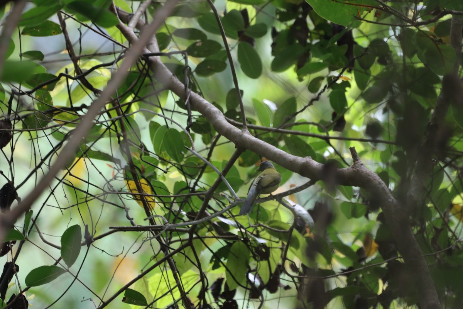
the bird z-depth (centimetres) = 115
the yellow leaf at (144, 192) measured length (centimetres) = 9
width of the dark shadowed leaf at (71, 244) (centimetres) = 4
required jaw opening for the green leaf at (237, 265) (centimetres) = 5
